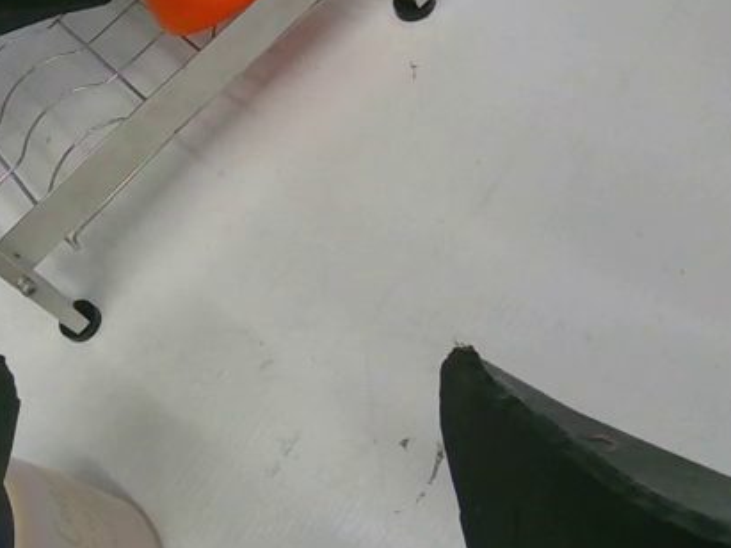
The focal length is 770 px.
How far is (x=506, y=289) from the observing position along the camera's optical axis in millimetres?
366

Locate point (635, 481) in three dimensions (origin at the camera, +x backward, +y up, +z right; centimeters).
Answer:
(-9.0, -2.3, 2.9)

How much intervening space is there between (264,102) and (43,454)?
0.763 ft

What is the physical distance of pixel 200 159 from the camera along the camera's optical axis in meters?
0.438

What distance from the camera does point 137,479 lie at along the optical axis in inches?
14.28

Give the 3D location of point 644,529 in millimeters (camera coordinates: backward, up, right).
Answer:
(-81, -25, 27)

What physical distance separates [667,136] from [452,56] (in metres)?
0.116

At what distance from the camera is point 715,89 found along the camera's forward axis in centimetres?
38.6

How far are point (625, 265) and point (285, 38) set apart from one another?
0.774 ft

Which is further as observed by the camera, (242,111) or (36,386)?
(242,111)

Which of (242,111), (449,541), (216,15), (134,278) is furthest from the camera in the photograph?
(242,111)

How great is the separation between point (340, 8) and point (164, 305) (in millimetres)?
207

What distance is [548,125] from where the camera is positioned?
397mm

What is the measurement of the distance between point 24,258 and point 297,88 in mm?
185

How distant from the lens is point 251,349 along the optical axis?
0.379m

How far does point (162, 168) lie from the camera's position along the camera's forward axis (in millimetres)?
442

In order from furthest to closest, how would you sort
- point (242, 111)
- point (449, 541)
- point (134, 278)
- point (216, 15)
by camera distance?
point (242, 111)
point (134, 278)
point (216, 15)
point (449, 541)

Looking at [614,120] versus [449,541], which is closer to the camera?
[449,541]

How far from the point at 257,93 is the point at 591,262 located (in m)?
0.210

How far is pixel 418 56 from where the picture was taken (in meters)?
0.434

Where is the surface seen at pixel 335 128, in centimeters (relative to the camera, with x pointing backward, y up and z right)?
(-42.5, 7.9, -1.8)

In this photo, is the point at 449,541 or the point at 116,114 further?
the point at 116,114

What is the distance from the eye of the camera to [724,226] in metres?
0.357
